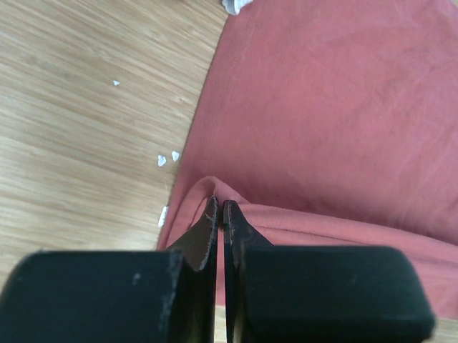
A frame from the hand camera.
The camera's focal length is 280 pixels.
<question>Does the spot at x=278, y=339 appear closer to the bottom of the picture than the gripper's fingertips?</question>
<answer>Yes.</answer>
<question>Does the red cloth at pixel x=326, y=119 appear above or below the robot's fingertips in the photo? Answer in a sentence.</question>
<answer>In the photo, the red cloth at pixel x=326, y=119 is above the robot's fingertips.</answer>
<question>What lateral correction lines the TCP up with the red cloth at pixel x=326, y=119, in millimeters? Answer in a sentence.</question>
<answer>The side-to-side move that centers the gripper on the red cloth at pixel x=326, y=119 is 93 mm to the right.</answer>
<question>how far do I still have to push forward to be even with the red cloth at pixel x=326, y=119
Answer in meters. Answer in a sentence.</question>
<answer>The along-axis distance from the fingertips to the red cloth at pixel x=326, y=119 works out to 0.118 m.</answer>
